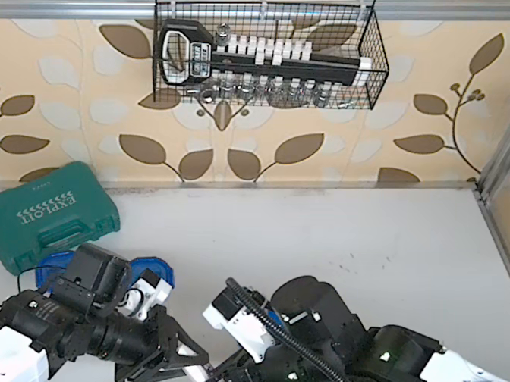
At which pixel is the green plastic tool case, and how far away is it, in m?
(20, 225), 1.109 m
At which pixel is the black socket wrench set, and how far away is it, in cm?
(218, 59), 86.4 cm
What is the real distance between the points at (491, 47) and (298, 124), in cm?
36.8
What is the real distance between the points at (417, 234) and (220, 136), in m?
0.459
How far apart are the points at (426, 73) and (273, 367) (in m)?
0.709
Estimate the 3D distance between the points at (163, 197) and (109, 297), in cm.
61.0
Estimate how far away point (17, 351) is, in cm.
52.5
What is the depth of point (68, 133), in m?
1.176
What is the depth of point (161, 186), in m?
1.255
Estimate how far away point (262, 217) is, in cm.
125.0
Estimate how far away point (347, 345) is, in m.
0.583
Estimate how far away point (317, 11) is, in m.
0.930
